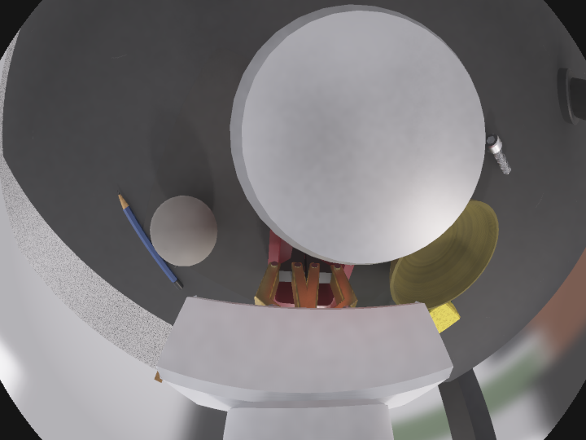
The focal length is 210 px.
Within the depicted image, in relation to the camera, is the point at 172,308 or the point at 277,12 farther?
the point at 172,308

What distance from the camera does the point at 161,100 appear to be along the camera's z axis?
5.02 inches

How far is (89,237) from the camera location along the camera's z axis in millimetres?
201

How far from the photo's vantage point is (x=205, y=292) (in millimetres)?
228

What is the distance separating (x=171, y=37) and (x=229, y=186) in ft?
0.47

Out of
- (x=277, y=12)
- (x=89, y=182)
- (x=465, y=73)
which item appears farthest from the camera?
(x=89, y=182)

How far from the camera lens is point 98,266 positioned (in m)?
0.23

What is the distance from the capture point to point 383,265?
0.20 metres

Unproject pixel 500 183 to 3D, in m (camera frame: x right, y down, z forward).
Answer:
(0.232, -0.041, 0.147)

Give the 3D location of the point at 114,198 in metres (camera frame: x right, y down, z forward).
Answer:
(-0.200, -0.024, 0.171)

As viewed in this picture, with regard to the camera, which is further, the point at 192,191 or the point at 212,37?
the point at 192,191

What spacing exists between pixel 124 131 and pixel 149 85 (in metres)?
0.05

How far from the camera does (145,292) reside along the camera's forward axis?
0.24 meters

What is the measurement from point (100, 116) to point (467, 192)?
27.8cm

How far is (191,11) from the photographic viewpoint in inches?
3.56

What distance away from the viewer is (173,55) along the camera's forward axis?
0.358 ft

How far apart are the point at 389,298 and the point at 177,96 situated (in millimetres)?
304
